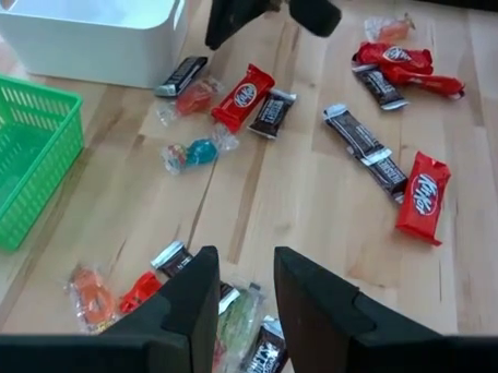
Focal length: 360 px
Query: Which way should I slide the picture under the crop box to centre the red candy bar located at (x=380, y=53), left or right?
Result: left
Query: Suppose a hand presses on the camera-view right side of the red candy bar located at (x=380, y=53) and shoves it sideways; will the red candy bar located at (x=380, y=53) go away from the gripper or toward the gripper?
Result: toward the gripper
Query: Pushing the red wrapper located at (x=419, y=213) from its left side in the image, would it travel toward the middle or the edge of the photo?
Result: the edge
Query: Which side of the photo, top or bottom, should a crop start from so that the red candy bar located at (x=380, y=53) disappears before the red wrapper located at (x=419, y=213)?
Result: top
